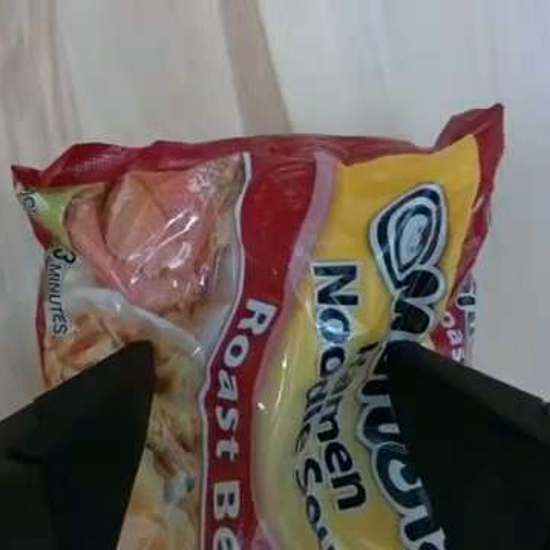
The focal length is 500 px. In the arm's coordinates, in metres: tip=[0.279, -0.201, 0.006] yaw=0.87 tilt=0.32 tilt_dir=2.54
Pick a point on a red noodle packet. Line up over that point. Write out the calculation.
Red noodle packet: pixel (250, 319)
Going straight down, the gripper lands at: (269, 365)
Gap right in the image ≈ -0.005 m
Gap up in the image ≈ 0.012 m
Image right, in the arm's axes = (cos(yaw), sin(yaw)) = (cos(0.87), sin(0.87)) = (0.645, 0.764)
Image up, in the arm's axes = (-sin(yaw), cos(yaw)) = (-0.764, 0.645)
Move = gap right × image right + gap up × image up = -0.005 × (0.645, 0.764) + 0.012 × (-0.764, 0.645) = (-0.012, 0.004) m
Goal = tip + move = (0.279, -0.201) + (-0.012, 0.004) = (0.267, -0.197) m
Length of the move = √((-0.012)² + 0.004²) = 0.013 m
Already lined up (within 0.02 m)? 0.013 < 0.02, so yes
